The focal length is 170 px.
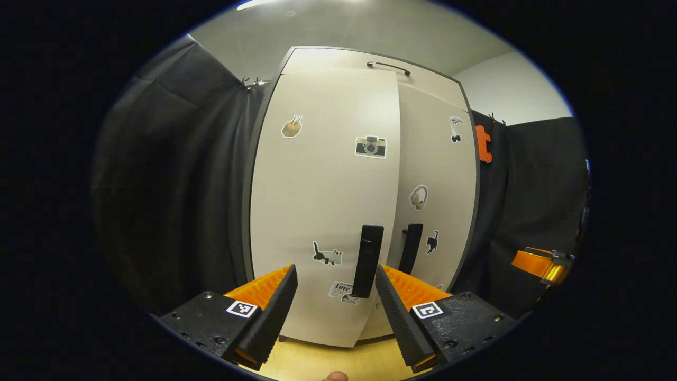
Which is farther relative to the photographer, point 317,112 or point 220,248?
point 220,248

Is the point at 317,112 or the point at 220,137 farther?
the point at 220,137

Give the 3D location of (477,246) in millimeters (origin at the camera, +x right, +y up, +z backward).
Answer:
(617, -269, -521)

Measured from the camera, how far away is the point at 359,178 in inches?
8.62

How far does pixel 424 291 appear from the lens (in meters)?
0.086

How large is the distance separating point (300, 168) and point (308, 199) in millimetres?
50

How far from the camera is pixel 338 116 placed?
0.224 meters

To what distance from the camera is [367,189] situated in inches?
8.57

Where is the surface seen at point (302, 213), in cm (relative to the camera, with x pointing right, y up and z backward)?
(-4.9, -3.2, -22.6)

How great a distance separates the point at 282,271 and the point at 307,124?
0.713 feet

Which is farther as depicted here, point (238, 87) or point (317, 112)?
point (238, 87)

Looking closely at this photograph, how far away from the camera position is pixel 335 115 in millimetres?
225

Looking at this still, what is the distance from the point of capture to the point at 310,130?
0.747ft

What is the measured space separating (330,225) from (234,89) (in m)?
0.947

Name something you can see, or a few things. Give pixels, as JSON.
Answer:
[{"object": "floor", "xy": [328, 363]}, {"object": "black vertical handle", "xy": [367, 259]}, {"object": "white shoe cabinet", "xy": [338, 57]}]

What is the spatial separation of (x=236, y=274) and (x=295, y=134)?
3.245ft

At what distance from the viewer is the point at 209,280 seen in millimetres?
537

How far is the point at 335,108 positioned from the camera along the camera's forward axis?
22.5cm
